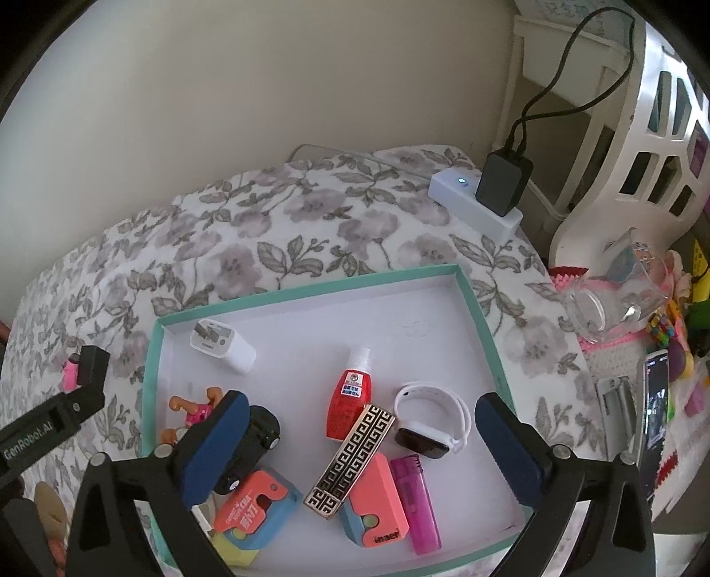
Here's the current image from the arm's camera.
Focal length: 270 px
[request] For this image, is the camera closer to the red bottle at <350, 395> or not, when compared with the gold patterned bar at <350, 461>?
[reply] no
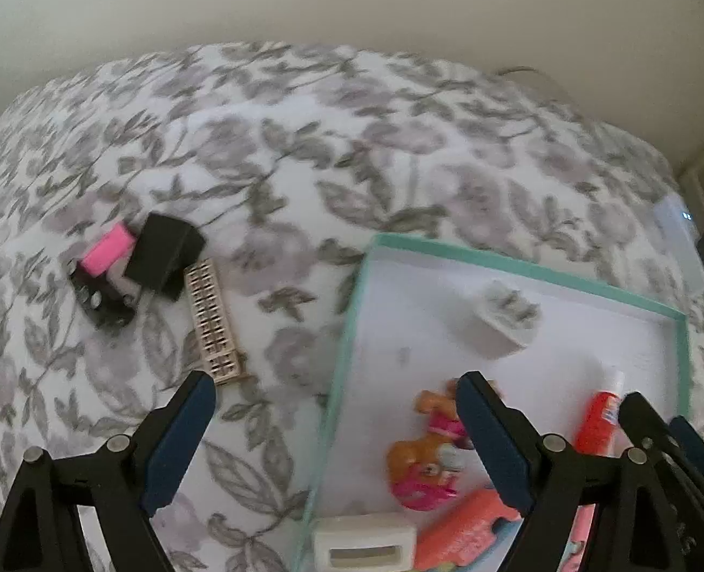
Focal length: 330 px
[request] For this image, is the camera closer to the teal tray at <523, 268> or not, when compared with the spot at pixel <210, 468>?
[reply] no
